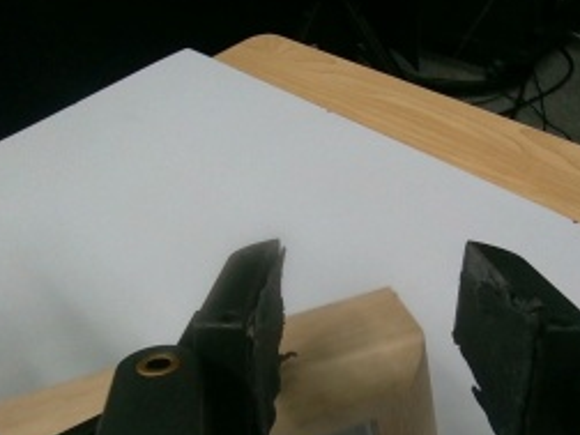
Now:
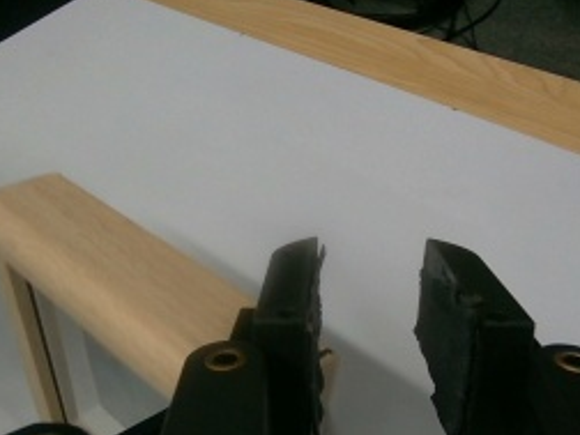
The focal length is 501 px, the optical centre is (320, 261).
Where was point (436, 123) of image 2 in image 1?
[553, 236]
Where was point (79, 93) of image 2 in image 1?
[150, 162]
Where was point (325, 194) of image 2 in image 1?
[421, 315]
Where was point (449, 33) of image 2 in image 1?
[518, 102]
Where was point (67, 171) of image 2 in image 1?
[129, 252]
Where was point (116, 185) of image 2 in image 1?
[179, 275]
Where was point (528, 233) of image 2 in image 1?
out of view
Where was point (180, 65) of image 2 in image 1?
[259, 140]
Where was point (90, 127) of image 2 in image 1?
[158, 202]
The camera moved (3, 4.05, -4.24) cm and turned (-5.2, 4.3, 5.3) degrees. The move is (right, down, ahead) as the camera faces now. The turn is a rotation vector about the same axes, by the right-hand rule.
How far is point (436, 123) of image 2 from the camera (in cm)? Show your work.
Match in image 1: (553, 236)
Lens distortion: small
With the camera's turn undone = (553, 236) rotated by (5.2, -4.3, -5.3) degrees = (506, 172)
Disparity in x = 506 − 436 = 70 px
Pixels from centre = 506 − 320 = 186 px
Depth = (focal length × move right − pixels from centre × move ahead) / disparity = (501 × 3 − 186 × (-4.24)) / 70 = (1503 − (-788.64)) / 70 = 2291.64 / 70 = 32.7 cm
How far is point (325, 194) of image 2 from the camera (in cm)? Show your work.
Match in image 1: (421, 315)
Lens distortion: small
With the camera's turn undone = (421, 315) rotated by (5.2, -4.3, -5.3) degrees = (384, 261)
Disparity in y = 261 − 194 = 67 px
Pixels from centre = 261 − 261 = 0 px
Depth = (focal length × move down − pixels from centre × move ahead) / disparity = (501 × 4.05 − 0 × (-4.24)) / 67 = (2029.05 − 0) / 67 = 2029.05 / 67 = 30.3 cm
